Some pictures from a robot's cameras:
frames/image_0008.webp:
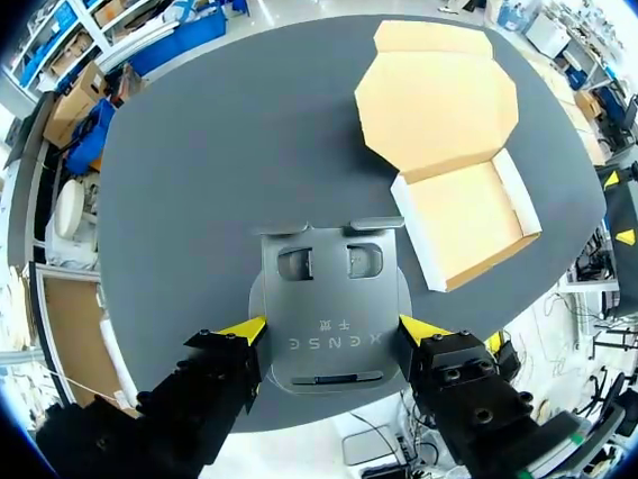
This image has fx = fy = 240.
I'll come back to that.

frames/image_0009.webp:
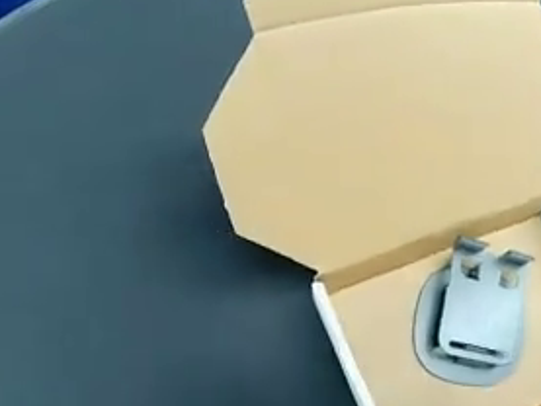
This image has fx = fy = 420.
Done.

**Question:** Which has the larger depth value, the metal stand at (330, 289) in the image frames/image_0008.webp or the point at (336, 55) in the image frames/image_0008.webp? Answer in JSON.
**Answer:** {"value": "point at (336, 55) in the image frames/image_0008.webp"}

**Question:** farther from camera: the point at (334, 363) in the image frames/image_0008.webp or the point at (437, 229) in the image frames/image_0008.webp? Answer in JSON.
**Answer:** {"value": "point at (437, 229) in the image frames/image_0008.webp"}

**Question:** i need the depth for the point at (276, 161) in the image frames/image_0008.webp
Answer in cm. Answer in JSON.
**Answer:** {"value_cm": 30.1}

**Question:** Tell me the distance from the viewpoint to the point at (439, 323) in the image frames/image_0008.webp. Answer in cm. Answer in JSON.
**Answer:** {"value_cm": 25.7}

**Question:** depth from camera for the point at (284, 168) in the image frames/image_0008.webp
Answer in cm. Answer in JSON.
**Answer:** {"value_cm": 29.9}

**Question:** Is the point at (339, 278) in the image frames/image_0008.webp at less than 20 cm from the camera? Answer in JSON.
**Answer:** {"value": true}

